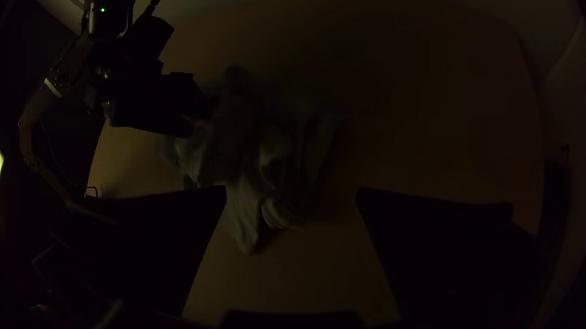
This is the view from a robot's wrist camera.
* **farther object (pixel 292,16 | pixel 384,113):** pixel 292,16
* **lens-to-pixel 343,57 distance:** 11.1 inches
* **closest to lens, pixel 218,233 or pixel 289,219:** pixel 289,219
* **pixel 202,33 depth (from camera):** 18.2 inches
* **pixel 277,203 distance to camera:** 7.9 inches
